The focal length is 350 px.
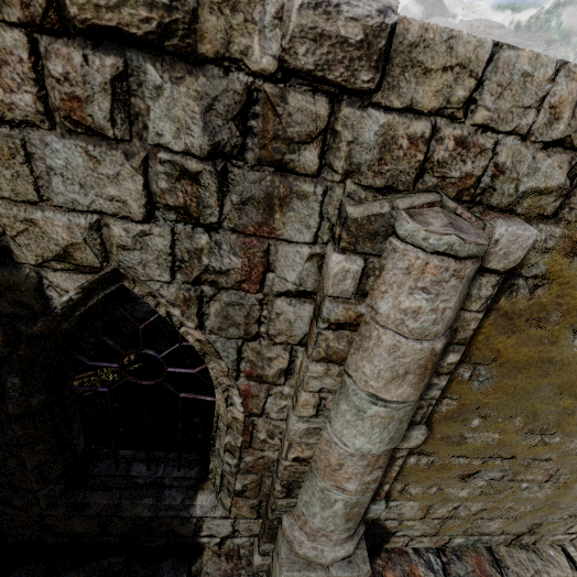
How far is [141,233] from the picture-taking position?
2457mm

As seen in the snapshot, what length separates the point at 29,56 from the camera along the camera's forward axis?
193 cm

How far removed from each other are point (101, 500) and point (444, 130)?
5.08m

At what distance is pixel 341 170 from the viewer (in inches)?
90.9

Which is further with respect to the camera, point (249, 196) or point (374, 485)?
point (374, 485)

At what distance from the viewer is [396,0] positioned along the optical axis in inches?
205

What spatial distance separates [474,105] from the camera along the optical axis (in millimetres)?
2151

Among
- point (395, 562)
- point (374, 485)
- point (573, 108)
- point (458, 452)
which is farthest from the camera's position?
point (395, 562)

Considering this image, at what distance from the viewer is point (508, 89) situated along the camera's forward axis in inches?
83.4

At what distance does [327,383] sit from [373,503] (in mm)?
2078

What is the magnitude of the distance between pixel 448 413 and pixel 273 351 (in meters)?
2.03

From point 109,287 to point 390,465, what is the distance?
10.5 feet

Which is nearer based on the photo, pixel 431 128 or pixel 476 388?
pixel 431 128

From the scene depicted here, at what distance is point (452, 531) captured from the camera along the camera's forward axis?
16.4ft

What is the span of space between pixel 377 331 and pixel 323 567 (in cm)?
298

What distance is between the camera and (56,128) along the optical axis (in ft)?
6.91

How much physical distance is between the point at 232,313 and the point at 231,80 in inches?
62.6

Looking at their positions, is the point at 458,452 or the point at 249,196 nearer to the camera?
the point at 249,196

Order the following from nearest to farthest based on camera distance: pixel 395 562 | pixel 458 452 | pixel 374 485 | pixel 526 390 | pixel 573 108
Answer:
pixel 573 108 < pixel 374 485 < pixel 526 390 < pixel 458 452 < pixel 395 562

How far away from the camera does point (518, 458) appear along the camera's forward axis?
413 centimetres

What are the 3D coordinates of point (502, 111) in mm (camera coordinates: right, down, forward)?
(1336, -1101, 2178)

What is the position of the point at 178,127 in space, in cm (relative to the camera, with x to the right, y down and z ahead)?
(-65, -95, 213)

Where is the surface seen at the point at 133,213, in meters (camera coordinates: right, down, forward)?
(-1.02, -0.50, 2.38)
